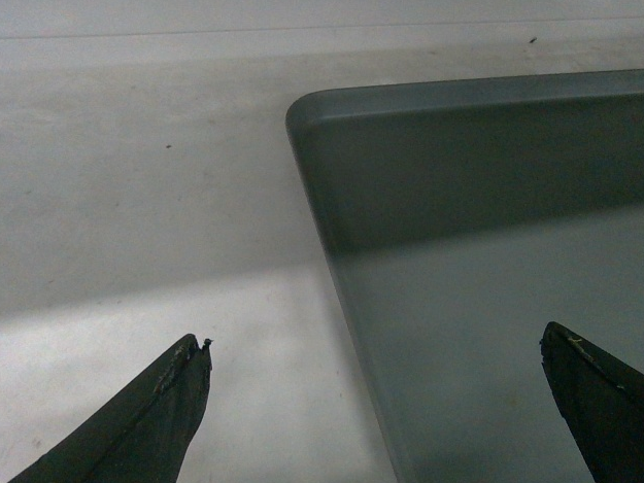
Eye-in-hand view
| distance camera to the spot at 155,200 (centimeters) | 22.8 |
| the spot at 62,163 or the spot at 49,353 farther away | spot at 62,163 |
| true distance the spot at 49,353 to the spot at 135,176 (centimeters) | 11.0 |
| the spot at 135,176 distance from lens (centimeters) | 24.0 |
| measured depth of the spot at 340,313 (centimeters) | 18.5 |
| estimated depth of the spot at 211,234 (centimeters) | 21.3 |
